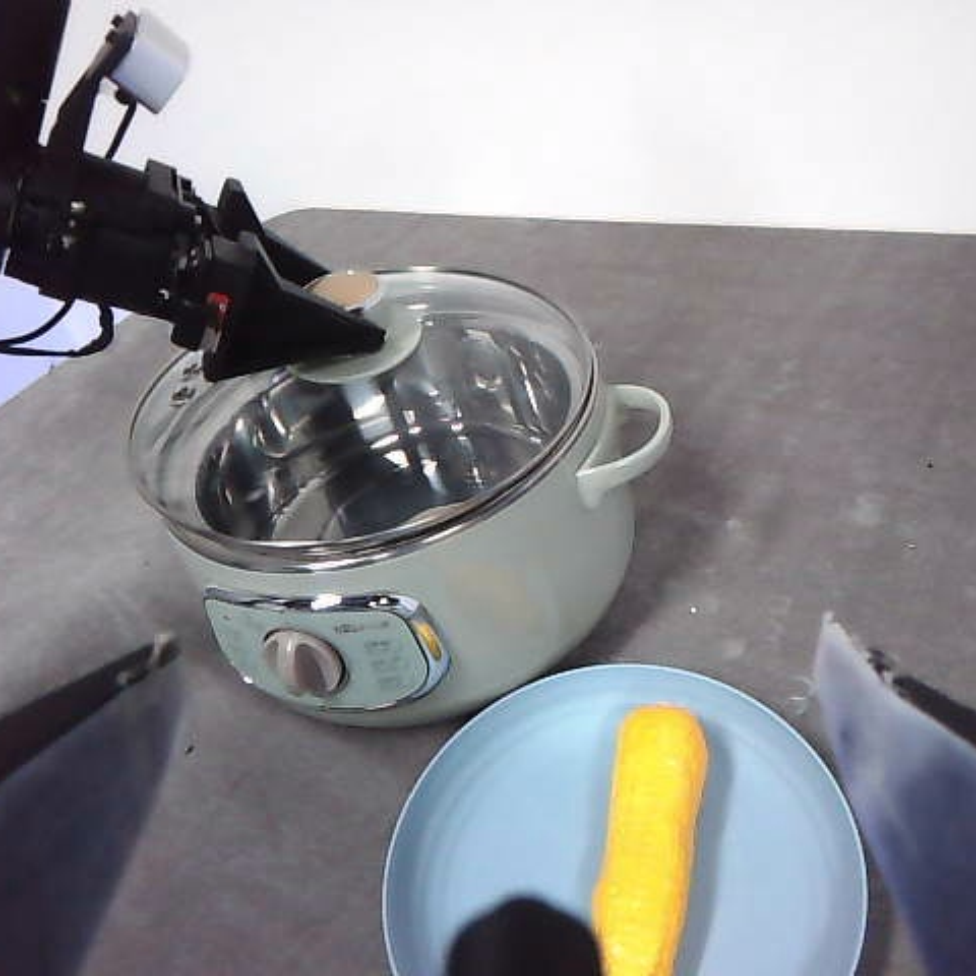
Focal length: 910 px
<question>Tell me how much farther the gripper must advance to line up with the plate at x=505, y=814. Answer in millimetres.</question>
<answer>~229 mm</answer>
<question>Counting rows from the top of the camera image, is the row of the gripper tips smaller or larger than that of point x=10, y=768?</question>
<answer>smaller</answer>
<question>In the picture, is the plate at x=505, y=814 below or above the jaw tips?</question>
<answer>below</answer>
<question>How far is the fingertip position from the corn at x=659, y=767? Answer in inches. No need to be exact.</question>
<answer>~11 in</answer>
